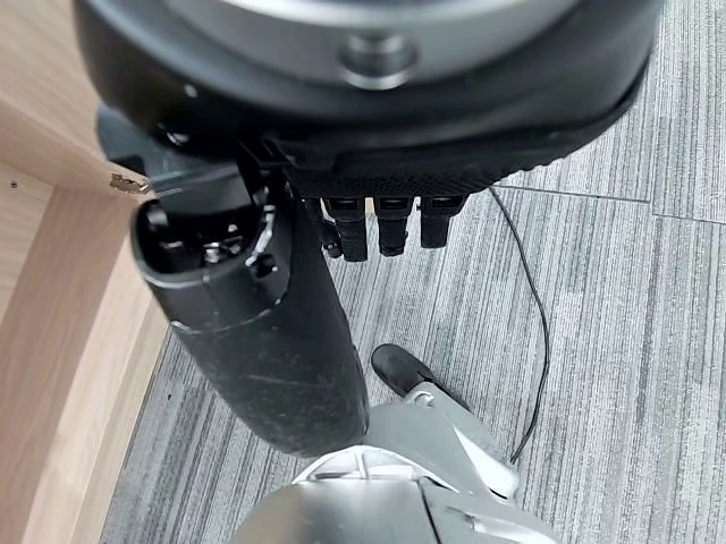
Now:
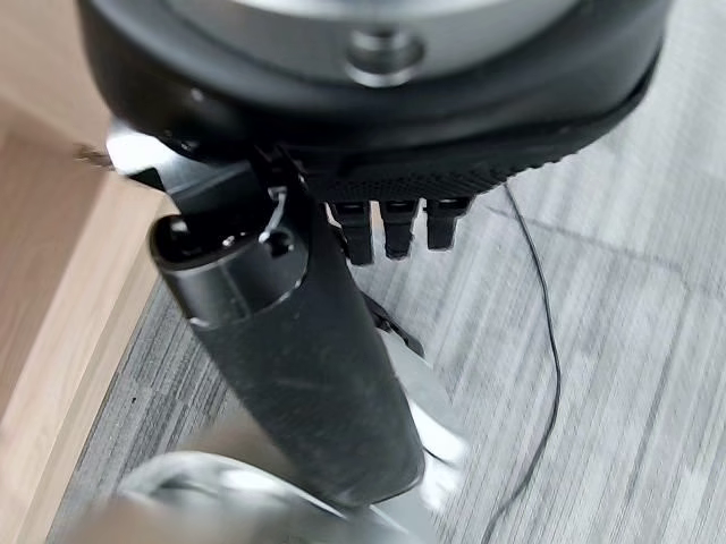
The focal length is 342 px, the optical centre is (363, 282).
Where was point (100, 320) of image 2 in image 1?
[135, 323]
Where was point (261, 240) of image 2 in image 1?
moved
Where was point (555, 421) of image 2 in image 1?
[551, 357]
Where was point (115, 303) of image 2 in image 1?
[146, 308]
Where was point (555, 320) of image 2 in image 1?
[535, 265]
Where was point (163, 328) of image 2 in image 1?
hidden
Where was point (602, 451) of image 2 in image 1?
[605, 379]
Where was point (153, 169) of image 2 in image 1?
on the gripper
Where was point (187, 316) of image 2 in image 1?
on the gripper
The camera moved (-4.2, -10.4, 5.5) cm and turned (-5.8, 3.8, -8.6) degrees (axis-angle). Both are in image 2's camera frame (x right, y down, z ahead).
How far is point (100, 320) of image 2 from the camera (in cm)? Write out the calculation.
Match in image 1: (135, 323)
Lens distortion: small
With the camera's turn undone = (135, 323) rotated by (5.8, -3.8, 8.6) degrees = (100, 252)
Disparity in y = 252 - 320 = -68 px
Pixels from centre = 252 - 282 = -30 px
Depth = (focal length × move down - pixels from centre × move ahead) / disparity = (342 × (-10.4) - (-30) × 5.5) / (-68) = (-3556.8 - (-165)) / (-68) = -3391.8 / (-68) = 49.9 cm
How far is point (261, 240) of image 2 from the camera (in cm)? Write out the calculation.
Match in image 1: it moved, so can't triangulate
Estimated depth ≈ 6.3 cm
